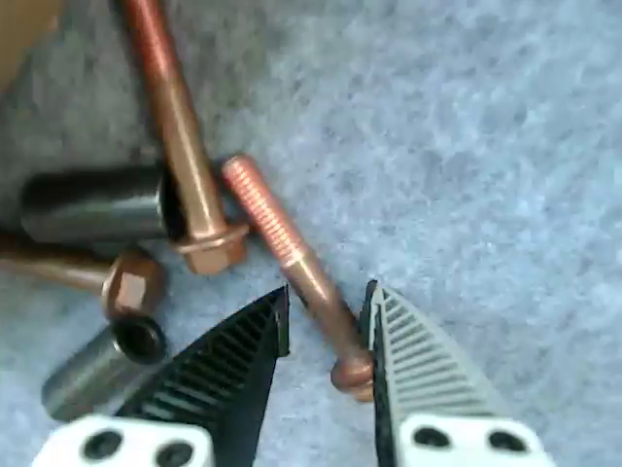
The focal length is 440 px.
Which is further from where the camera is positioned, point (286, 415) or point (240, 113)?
point (286, 415)

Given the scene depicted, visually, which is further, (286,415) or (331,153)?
(286,415)

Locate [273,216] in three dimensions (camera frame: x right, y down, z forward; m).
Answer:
(-0.007, -0.003, 0.107)

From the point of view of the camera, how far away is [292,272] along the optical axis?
11.2 centimetres

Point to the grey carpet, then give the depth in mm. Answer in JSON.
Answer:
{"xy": [485, 147], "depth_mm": 104}

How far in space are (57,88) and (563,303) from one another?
137 mm

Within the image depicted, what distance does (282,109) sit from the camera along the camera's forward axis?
10.1cm

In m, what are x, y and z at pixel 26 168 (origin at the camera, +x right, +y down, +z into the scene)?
(-0.065, -0.014, 0.103)

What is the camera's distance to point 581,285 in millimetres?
118

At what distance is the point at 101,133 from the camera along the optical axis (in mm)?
101

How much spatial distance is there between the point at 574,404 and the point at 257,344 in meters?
0.102

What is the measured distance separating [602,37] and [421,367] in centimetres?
8.1

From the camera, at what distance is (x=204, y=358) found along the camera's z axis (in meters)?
0.097

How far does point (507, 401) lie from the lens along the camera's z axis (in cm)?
13.3

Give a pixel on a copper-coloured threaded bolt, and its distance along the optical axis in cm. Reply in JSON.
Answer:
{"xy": [278, 233], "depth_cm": 10.8}

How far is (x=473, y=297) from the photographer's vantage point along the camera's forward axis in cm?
12.0

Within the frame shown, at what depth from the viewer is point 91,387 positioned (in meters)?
0.118

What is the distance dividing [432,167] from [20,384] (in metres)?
0.134
